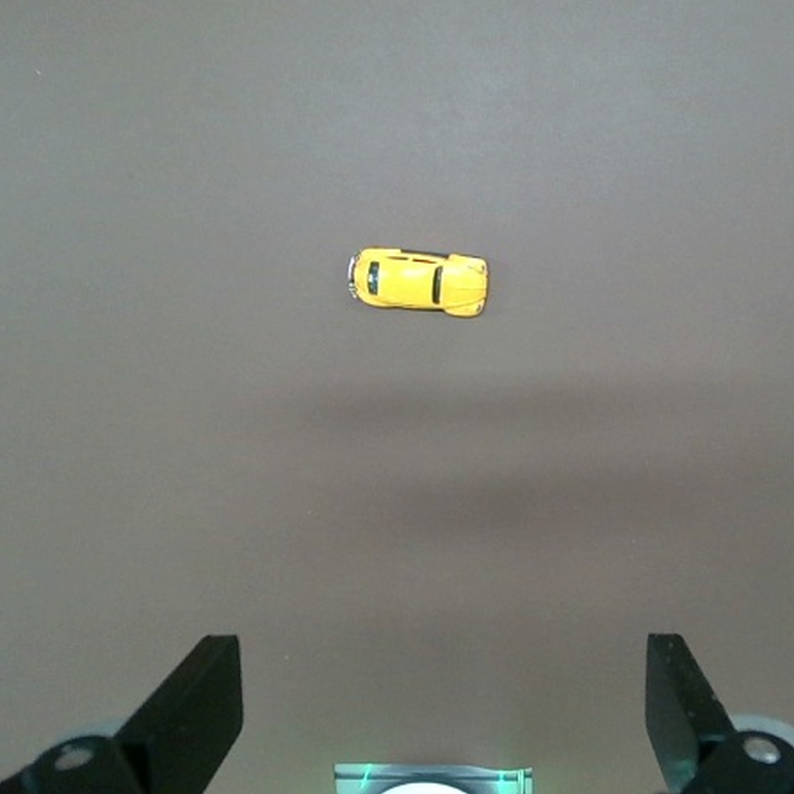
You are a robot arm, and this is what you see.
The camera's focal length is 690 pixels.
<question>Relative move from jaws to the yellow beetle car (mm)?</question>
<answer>Left by 56 mm, up by 114 mm and forward by 374 mm.</answer>
